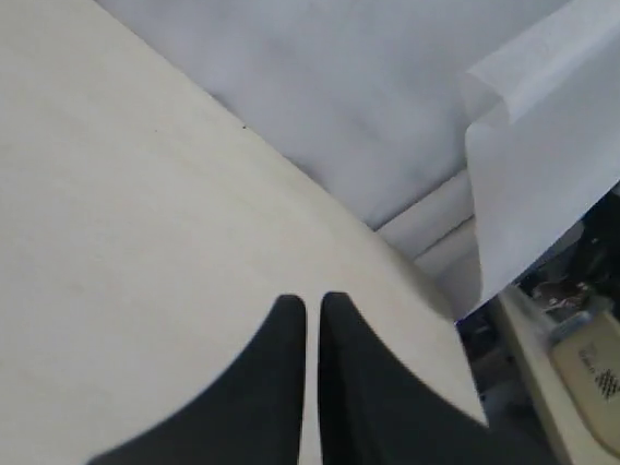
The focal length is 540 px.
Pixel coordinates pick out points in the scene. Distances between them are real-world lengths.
Calculate the distance from the spot at [4, 123] to the spot at [298, 165]. Roughly is fine. Say it as you would aloud.

Four hundred thirty-six millimetres

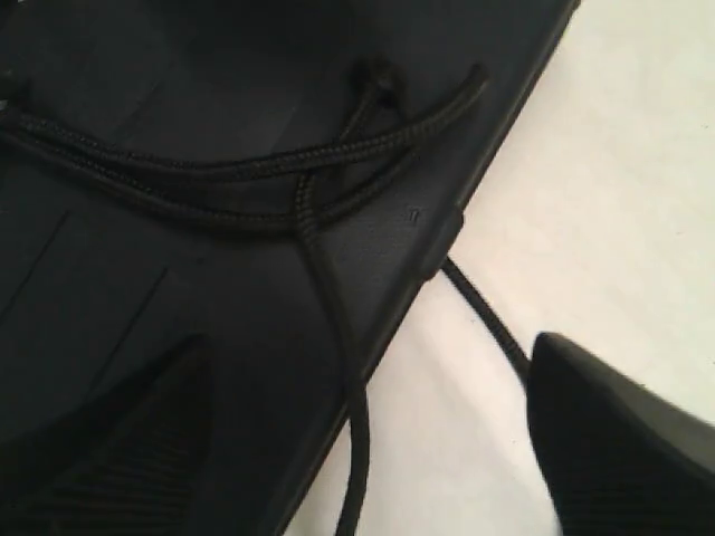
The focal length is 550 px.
Calculate the distance from the spot at [507, 104] to the spot at [123, 251]. Roughly is fine. Say it as you would aloud.

One hundred forty-two millimetres

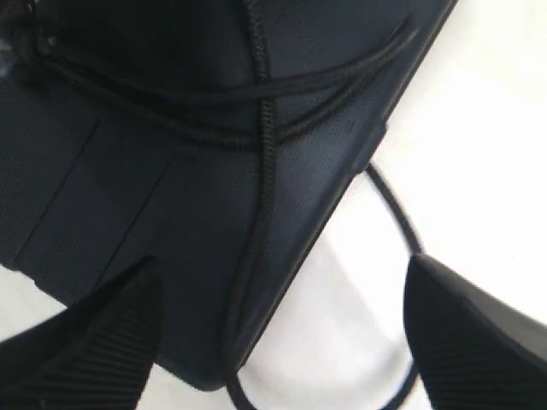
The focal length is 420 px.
Calculate the distance from the spot at [86, 61] to the spot at [42, 345]. Roughly is fine. Say it as you would aloud.

One hundred sixty-two millimetres

